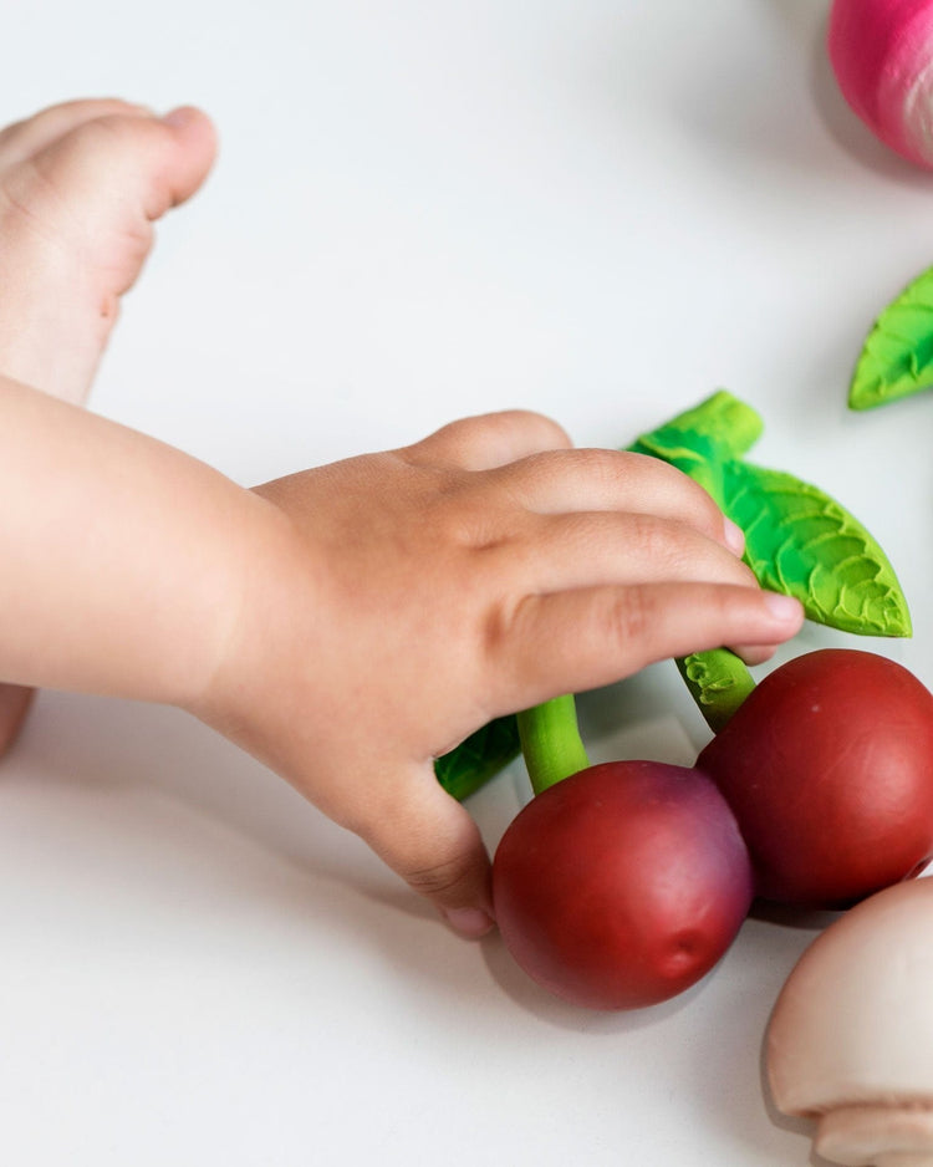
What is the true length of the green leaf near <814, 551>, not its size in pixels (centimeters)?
4.3 cm
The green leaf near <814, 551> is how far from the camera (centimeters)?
36.6 cm
